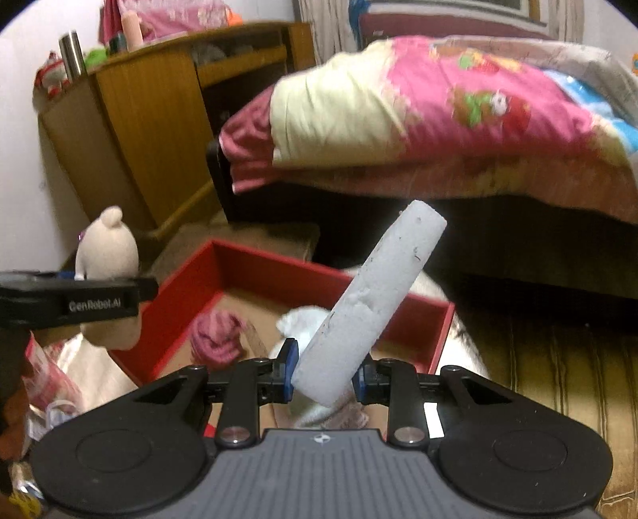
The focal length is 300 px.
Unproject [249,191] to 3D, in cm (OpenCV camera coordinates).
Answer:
(-11.6, -13.7, 45.4)

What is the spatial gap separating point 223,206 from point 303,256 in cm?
19.0

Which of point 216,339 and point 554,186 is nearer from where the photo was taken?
point 216,339

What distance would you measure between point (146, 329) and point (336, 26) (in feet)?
8.68

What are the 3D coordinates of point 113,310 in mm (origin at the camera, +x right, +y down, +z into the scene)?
(-118, 19, 138)

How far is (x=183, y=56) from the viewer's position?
620mm

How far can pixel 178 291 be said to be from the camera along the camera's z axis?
314mm

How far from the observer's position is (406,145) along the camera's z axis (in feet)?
1.04

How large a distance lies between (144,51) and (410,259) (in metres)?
0.85

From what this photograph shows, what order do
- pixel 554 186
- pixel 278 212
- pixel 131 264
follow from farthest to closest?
1. pixel 278 212
2. pixel 554 186
3. pixel 131 264

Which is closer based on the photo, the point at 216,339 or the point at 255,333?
the point at 216,339

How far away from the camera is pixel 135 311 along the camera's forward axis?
5.92 inches

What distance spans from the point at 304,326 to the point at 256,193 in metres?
0.28

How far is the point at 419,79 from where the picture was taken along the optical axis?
31.2 cm

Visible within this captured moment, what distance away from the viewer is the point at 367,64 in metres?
0.39

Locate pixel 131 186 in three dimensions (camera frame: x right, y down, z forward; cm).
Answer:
(-49.8, -23.9, 63.7)

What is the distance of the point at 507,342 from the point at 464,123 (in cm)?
45.9

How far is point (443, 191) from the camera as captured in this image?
0.36 metres

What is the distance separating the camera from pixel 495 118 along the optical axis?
0.27 meters

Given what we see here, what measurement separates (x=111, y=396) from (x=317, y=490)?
36.1 centimetres

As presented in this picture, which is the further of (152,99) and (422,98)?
(152,99)

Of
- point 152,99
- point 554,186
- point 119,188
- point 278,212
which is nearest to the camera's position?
point 554,186

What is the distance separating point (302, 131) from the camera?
35.4cm
